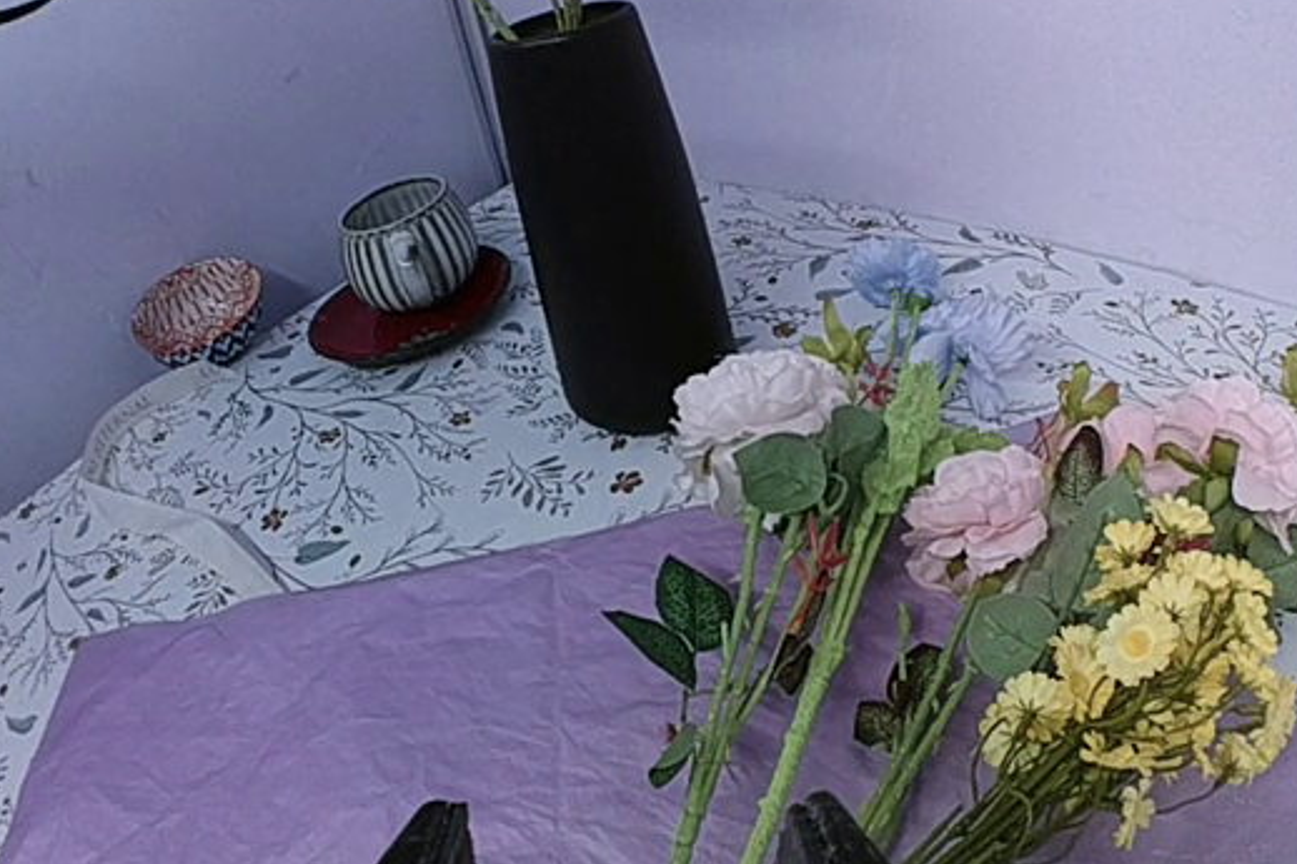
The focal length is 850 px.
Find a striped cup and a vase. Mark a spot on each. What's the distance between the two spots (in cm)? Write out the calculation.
Striped cup: at (406, 241), depth ≈ 54.7 cm
Vase: at (614, 221), depth ≈ 38.2 cm
Offset across the image ≈ 13.9 cm
Depth offset = 54.7 - 38.2 = 16.5 cm
Straight-line distance = √(offset across the image² + depth offset²) = √(13.9² + 16.5²) = 21.6 cm
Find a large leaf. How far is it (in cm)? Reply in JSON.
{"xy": [692, 602], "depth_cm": 31.1}
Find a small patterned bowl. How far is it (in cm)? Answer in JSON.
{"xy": [196, 314], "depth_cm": 63.1}
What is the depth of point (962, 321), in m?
0.405
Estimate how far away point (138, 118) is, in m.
0.592
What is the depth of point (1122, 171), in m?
0.462
